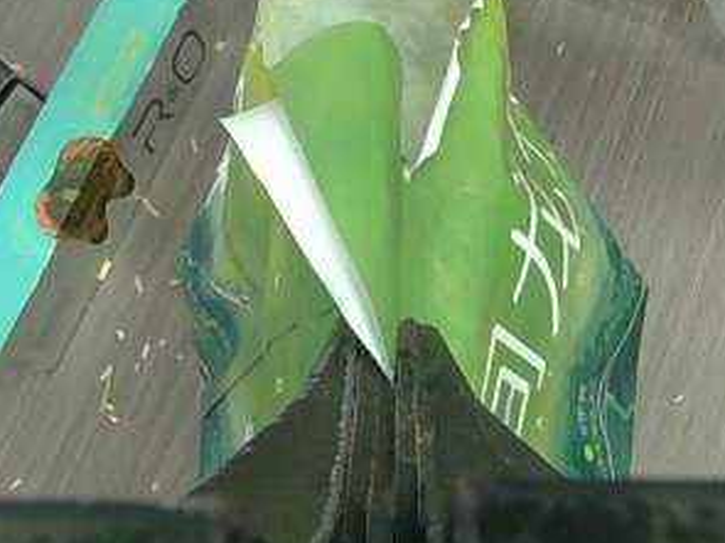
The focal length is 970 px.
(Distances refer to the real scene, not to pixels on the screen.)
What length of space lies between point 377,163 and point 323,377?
0.046m

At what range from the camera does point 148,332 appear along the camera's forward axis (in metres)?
0.457

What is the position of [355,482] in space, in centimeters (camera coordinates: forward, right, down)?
(8.6, -0.1, 1.9)

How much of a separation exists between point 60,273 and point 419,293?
29.6 centimetres

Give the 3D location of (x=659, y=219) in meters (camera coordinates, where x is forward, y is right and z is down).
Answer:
(0.414, 0.130, -0.023)

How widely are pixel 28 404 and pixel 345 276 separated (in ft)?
1.187

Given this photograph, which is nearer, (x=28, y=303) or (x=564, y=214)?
(x=564, y=214)

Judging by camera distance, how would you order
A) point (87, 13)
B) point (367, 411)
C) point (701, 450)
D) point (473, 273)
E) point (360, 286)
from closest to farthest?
point (367, 411), point (360, 286), point (473, 273), point (701, 450), point (87, 13)

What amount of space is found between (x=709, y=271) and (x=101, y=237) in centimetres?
27.5

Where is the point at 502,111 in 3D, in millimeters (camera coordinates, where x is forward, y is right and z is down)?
(214, 32, -36)

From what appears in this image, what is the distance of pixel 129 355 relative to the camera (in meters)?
0.456

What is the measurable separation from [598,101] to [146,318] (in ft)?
0.762

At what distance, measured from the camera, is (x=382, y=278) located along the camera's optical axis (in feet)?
0.467

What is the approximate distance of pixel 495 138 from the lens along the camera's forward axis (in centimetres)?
20.6

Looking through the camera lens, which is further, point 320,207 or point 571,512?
point 320,207

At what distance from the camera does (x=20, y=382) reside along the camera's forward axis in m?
0.465

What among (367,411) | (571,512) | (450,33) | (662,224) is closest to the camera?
(571,512)

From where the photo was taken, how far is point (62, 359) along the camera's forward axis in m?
0.463

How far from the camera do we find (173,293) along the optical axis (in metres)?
0.458

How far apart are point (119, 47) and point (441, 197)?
0.976 ft

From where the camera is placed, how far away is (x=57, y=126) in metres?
0.440

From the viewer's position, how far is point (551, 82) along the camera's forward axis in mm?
441

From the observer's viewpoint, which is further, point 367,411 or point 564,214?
point 564,214
